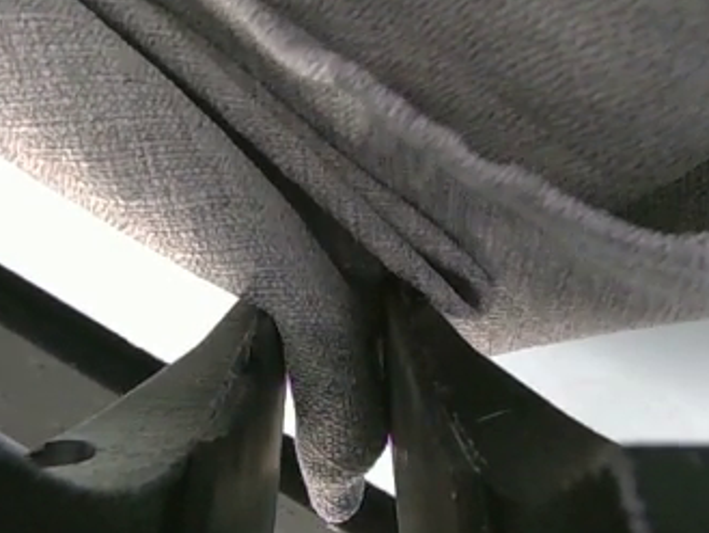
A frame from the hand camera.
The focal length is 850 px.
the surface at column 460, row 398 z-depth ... 93 millimetres.
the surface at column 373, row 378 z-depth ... 144 millimetres.
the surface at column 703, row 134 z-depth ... 102 millimetres.
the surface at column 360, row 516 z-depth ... 269 millimetres.
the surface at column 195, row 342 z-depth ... 108 millimetres.
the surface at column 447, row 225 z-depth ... 131 millimetres.
